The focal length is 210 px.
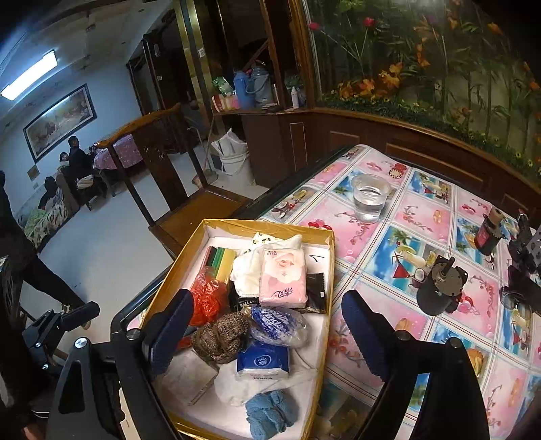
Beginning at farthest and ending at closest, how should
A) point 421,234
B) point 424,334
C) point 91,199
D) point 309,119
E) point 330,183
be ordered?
point 91,199
point 309,119
point 330,183
point 421,234
point 424,334

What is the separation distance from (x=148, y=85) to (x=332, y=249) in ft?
16.060

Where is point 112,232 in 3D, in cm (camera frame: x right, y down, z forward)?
(-185.1, -2.1, 198.4)

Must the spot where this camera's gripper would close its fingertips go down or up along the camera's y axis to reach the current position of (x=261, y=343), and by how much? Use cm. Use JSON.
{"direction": "down", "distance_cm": 8.6}

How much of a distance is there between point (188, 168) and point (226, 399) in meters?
3.021

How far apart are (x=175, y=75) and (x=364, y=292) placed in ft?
13.259

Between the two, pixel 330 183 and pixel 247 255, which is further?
pixel 330 183

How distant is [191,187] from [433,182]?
2306 mm

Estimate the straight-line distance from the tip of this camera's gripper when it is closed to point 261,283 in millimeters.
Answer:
116

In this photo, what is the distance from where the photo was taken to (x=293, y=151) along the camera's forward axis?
1523mm

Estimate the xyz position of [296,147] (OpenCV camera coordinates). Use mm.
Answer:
(228, -669, 1499)

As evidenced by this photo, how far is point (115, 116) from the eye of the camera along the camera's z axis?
3001 mm

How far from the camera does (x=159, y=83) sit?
2.460 metres

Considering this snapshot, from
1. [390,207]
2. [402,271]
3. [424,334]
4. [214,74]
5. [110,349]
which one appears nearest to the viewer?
[110,349]

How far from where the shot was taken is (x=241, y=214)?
439mm

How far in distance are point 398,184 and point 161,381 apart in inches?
24.75

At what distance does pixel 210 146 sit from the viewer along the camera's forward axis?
1974 millimetres

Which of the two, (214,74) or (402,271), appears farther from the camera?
(214,74)

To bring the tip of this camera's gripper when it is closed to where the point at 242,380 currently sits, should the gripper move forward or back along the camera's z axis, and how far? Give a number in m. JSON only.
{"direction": "forward", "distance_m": 0.059}

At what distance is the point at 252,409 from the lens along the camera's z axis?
0.154 metres

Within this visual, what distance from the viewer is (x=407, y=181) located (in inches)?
17.71

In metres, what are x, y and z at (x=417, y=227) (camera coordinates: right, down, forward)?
(0.301, -0.012, 0.337)

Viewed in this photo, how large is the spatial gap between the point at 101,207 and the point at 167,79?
7.976 ft

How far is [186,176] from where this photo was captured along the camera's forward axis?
8.340ft

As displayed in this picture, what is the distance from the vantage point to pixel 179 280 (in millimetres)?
305

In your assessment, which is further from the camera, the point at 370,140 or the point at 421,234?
the point at 370,140

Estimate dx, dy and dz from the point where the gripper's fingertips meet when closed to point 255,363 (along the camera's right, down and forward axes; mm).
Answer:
(-14, 102, 63)
